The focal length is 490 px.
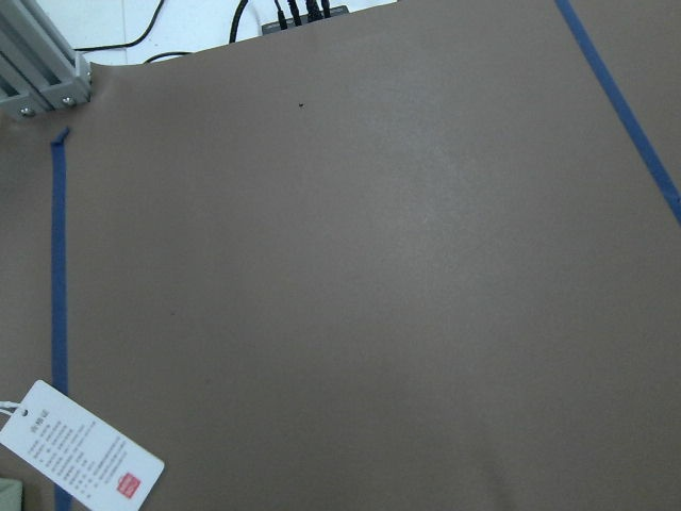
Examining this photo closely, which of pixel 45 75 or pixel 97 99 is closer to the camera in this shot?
pixel 45 75

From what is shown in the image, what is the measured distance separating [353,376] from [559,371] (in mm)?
116

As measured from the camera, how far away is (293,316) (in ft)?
0.994

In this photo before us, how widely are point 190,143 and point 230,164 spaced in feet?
0.123

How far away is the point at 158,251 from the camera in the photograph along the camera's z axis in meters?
0.330

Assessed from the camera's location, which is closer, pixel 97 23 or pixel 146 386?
pixel 146 386

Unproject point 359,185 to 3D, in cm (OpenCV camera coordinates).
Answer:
(1.2, -4.7, 33.6)

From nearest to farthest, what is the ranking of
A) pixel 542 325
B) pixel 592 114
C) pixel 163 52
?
pixel 542 325, pixel 592 114, pixel 163 52

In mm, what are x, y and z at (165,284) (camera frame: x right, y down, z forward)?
(-115, 20, 320)

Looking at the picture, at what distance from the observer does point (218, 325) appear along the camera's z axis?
306mm

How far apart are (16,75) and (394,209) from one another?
282 millimetres

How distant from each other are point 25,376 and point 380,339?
8.73 inches

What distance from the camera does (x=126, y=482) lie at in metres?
0.274

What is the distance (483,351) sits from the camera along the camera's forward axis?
284 mm

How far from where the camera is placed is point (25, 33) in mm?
319

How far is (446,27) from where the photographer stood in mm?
384

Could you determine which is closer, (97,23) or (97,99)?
(97,99)

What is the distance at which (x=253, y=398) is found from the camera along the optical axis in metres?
0.286

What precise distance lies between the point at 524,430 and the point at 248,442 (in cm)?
15.2

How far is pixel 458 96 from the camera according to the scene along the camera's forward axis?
358mm

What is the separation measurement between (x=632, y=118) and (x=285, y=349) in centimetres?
28.0

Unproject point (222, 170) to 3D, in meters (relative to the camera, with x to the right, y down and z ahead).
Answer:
(-0.085, -0.059, 0.351)

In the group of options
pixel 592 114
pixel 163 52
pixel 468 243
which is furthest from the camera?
pixel 163 52
